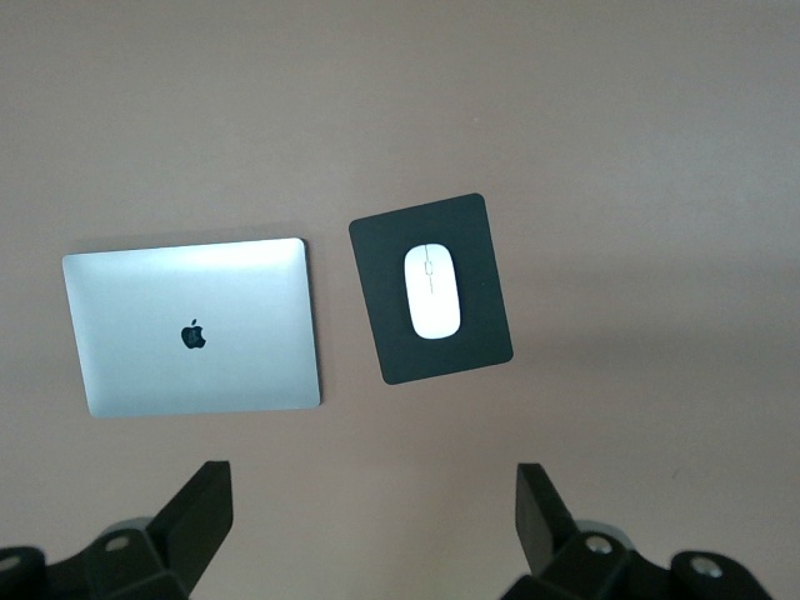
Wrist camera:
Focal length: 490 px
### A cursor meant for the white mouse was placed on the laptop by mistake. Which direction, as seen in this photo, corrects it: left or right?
right

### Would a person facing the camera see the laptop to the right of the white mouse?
yes

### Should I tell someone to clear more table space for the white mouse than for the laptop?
no

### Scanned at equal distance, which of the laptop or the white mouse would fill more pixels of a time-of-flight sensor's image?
the laptop

